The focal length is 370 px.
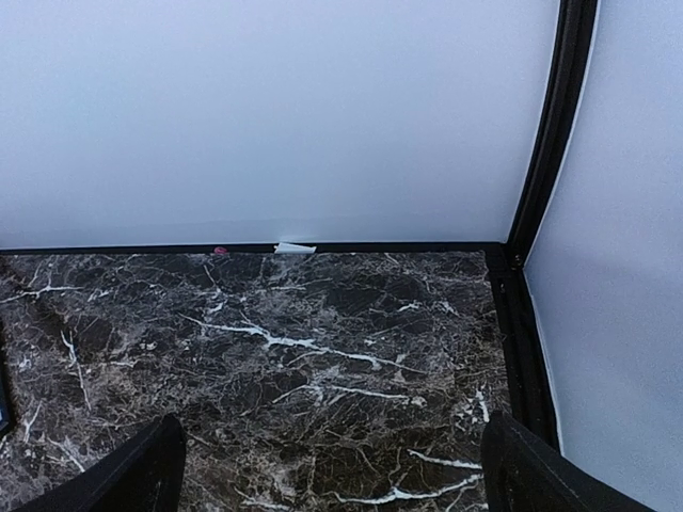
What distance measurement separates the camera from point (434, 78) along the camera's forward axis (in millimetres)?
358

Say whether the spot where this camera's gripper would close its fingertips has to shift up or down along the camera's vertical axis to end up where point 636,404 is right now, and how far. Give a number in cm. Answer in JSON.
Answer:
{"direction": "down", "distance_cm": 6.6}

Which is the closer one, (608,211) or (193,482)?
(608,211)

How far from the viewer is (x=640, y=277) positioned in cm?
22.7

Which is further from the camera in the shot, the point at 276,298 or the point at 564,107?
the point at 276,298

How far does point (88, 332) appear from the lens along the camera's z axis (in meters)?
0.468

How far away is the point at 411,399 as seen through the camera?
368mm

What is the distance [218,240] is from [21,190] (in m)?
0.426

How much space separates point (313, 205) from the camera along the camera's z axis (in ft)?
1.671

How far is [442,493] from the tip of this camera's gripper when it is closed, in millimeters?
289

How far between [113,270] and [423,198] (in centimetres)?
51.3

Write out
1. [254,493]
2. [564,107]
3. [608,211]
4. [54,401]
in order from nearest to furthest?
[608,211], [254,493], [564,107], [54,401]

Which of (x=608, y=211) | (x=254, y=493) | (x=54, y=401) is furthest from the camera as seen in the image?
(x=54, y=401)

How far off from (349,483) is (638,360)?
0.287m

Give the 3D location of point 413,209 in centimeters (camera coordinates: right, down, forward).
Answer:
(11.4, -6.6, 49.9)

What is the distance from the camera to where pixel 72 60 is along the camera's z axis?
346mm

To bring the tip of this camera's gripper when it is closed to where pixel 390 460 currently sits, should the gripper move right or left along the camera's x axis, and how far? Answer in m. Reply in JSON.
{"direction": "right", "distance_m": 0.058}

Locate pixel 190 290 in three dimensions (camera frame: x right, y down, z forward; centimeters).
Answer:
(-20.5, 4.9, 50.4)

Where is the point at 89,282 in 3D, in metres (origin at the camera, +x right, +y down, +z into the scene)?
(-0.420, 0.044, 0.538)

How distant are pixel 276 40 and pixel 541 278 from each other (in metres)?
0.430

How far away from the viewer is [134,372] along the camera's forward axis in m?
0.418

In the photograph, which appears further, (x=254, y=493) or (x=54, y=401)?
(x=54, y=401)

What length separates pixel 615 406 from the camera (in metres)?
0.231

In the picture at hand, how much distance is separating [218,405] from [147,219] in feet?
1.110

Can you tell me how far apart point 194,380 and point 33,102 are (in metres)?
0.474

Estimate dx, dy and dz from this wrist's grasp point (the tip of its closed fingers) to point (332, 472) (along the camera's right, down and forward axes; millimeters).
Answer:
(0, 163, 229)

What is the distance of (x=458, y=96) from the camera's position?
37.0 cm
